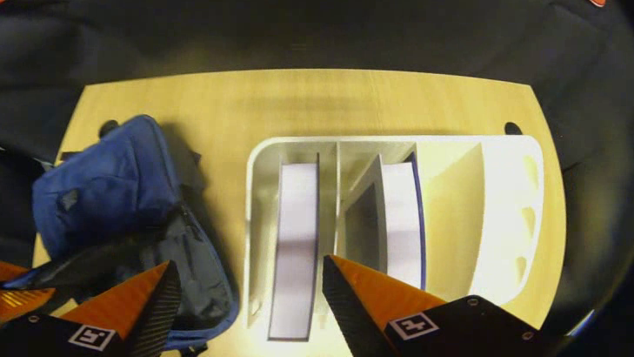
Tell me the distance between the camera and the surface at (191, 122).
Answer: Approximately 45.5 centimetres.
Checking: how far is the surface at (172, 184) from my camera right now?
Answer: Estimated at 32.9 centimetres.
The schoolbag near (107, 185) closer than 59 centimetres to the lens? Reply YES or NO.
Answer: YES
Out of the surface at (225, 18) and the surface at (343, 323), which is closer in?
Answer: The surface at (343, 323) is nearer the lens.
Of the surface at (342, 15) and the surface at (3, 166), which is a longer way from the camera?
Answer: The surface at (3, 166) is the more distant one.
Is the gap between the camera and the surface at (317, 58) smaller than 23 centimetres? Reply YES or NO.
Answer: NO
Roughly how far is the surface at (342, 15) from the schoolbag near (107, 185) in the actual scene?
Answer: 43.1 centimetres or so.
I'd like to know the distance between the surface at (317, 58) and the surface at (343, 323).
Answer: It's about 44.7 centimetres.
